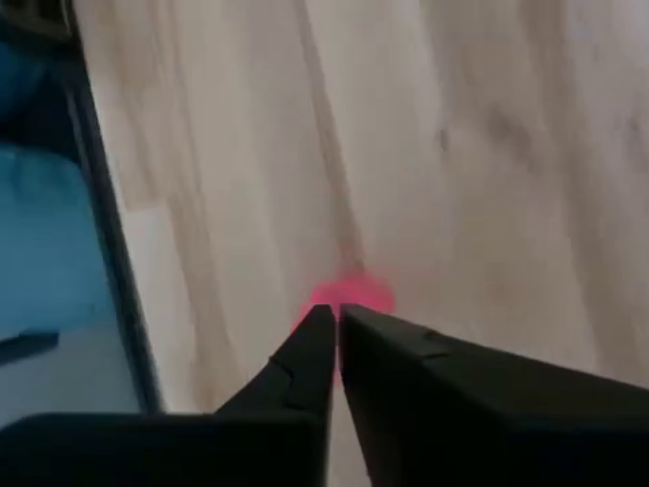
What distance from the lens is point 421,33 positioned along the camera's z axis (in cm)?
19.6

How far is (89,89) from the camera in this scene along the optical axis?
0.819 ft

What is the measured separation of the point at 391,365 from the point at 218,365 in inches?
6.51

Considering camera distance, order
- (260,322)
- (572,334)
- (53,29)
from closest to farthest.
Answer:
(572,334) < (260,322) < (53,29)

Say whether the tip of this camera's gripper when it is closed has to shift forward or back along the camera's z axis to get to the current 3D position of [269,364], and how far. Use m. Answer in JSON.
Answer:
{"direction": "back", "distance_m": 0.038}

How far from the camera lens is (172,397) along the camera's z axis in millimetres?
228

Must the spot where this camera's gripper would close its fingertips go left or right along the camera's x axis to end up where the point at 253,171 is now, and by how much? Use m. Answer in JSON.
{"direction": "left", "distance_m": 0.038}

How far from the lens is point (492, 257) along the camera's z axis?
0.609 ft

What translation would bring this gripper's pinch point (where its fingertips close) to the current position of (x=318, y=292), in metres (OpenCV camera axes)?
(-0.005, 0.004, 0.096)

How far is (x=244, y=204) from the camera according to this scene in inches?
8.59

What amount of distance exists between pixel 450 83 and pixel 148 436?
19.2 centimetres

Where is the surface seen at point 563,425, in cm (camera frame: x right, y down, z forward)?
(2.0, 1.5, 3.8)

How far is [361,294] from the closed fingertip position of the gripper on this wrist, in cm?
9.2

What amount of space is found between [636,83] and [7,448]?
21.5 cm

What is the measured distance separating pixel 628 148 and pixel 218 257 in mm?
181

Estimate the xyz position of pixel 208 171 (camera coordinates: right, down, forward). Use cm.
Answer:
(-6.0, -3.7, 22.4)

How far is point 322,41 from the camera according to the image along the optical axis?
209 millimetres

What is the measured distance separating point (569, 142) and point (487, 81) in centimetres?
4.1

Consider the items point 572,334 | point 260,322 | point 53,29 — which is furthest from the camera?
point 53,29

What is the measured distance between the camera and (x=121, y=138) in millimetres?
241

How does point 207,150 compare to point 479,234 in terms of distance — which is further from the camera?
point 207,150

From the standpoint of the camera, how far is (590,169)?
177 millimetres

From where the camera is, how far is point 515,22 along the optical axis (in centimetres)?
18.6

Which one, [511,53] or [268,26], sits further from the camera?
[268,26]

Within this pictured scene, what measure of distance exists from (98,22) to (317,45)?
5.57 inches

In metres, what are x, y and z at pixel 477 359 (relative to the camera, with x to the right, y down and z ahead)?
(0.024, 0.018, 0.071)
